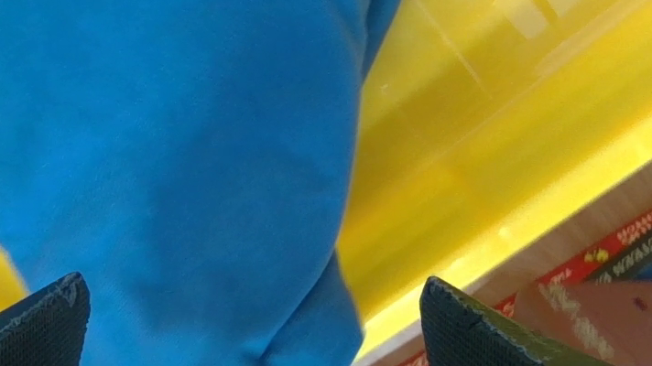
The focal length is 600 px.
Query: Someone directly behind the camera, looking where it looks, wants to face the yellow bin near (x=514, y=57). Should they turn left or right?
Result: Right
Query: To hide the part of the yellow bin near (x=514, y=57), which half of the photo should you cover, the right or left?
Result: Right
